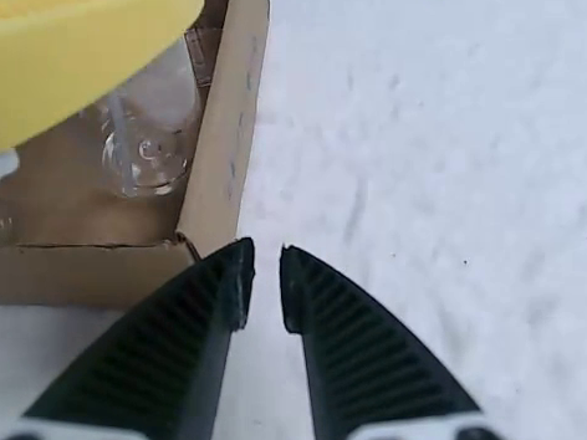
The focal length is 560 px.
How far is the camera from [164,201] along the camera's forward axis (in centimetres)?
23.7

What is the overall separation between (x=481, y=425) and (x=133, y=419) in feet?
0.167

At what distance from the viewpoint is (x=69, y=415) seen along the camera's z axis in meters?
0.084

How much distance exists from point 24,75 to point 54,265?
8.7cm

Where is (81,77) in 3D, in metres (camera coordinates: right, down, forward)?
(-0.041, -0.028, 0.108)

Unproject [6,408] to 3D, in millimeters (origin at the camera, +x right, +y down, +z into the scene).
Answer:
(-99, 65, 197)

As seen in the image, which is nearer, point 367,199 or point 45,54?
point 45,54

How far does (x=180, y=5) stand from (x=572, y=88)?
7.46 inches

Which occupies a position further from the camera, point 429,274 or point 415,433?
point 429,274

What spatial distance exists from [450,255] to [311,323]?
0.104 m

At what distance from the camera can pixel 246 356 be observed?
0.196m

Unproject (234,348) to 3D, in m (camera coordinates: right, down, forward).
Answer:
(-0.021, 0.045, 0.198)

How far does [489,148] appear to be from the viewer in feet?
0.759

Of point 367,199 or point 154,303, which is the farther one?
point 367,199

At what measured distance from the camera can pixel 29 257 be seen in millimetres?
170

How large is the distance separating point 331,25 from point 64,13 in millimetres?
204

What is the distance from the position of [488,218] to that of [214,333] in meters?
0.137

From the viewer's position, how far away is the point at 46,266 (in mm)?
174

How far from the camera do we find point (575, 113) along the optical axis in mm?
237

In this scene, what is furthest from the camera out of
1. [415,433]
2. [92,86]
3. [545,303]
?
[545,303]

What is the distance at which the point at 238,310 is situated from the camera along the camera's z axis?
0.132 m

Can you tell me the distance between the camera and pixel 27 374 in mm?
203

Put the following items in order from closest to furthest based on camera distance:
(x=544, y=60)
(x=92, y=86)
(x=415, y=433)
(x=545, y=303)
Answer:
(x=415, y=433) < (x=92, y=86) < (x=545, y=303) < (x=544, y=60)
